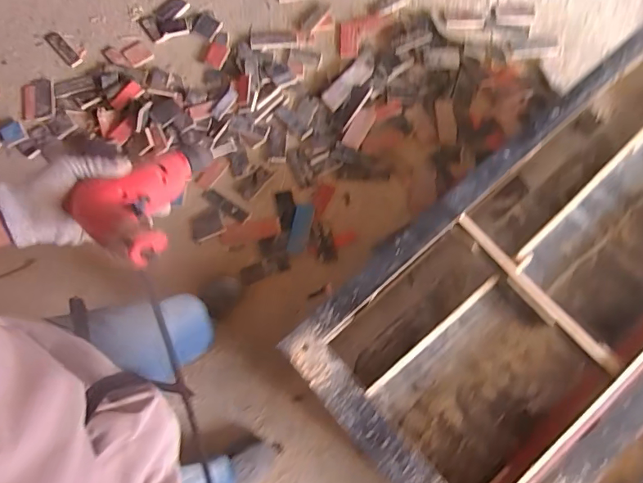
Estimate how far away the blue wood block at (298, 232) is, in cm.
161.6
